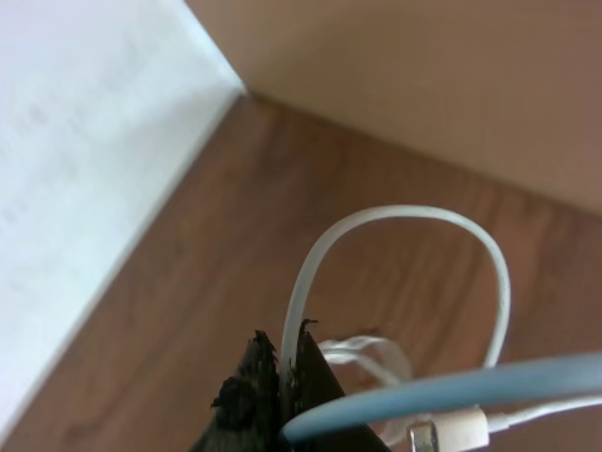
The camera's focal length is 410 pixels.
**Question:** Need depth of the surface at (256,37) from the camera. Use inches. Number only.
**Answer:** 13.4

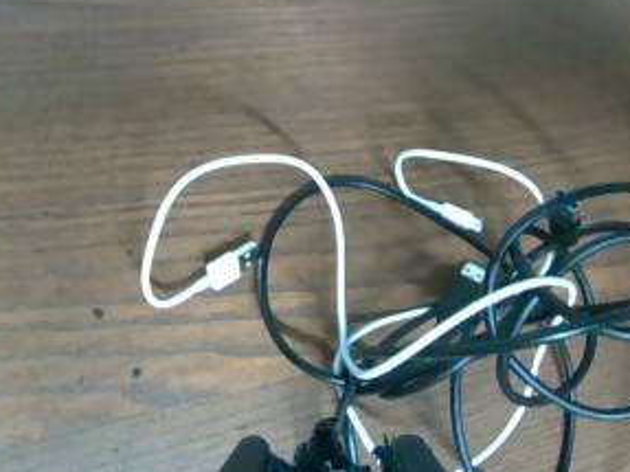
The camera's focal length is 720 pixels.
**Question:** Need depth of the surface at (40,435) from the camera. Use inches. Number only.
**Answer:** 11.7

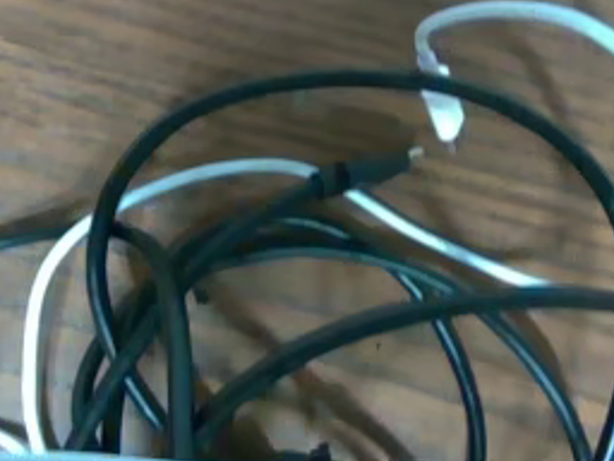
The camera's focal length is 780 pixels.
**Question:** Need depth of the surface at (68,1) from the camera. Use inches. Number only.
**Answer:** 7.6

